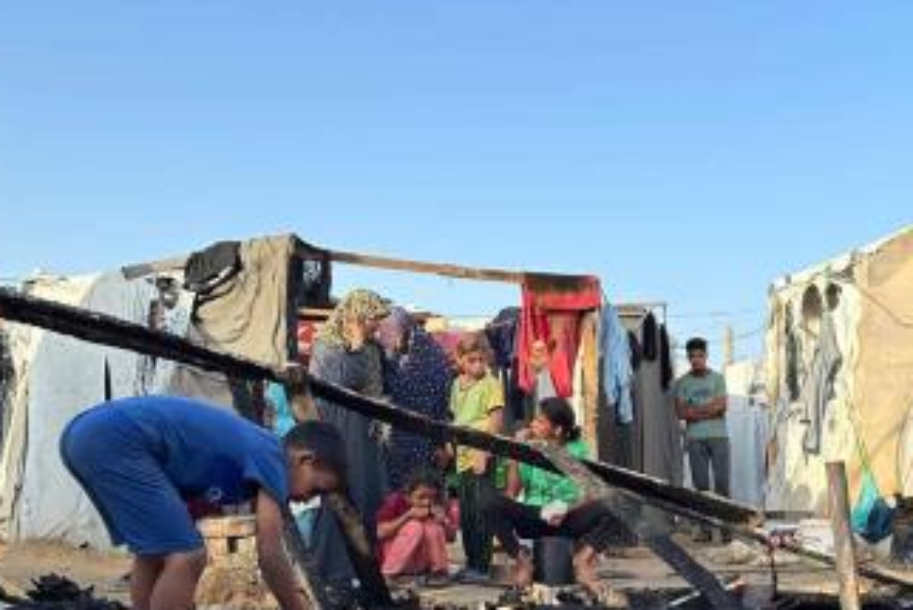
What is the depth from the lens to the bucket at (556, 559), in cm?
748.4
